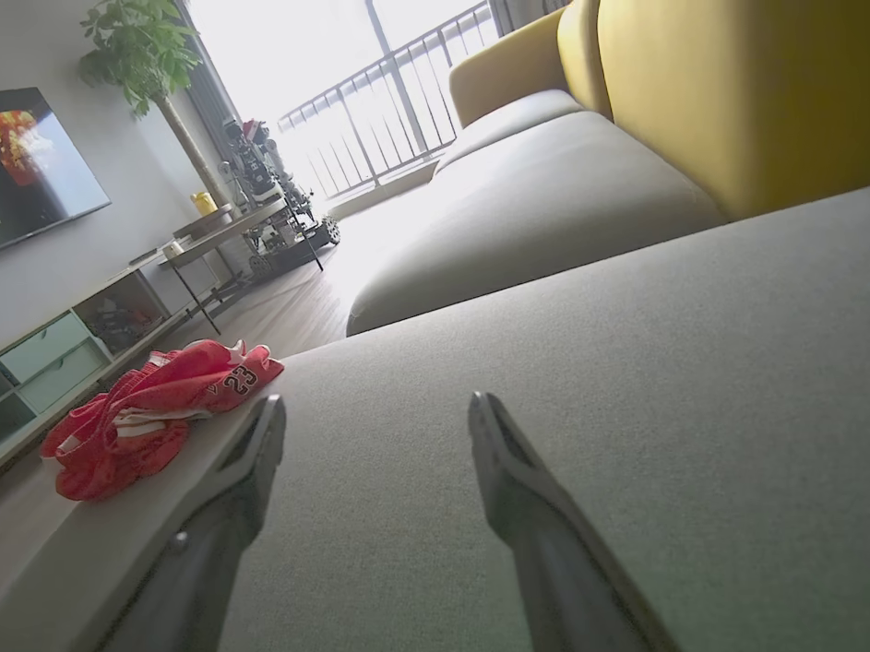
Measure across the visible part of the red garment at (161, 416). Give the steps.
Actual size ≈ 10.9 cm
Edges: (129, 371), (182, 445)
Size in pixels = √((182 − 129)² + (445 − 371)²) = 91 px
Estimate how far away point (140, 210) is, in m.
2.978
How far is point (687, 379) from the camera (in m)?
0.254
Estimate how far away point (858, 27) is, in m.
0.359
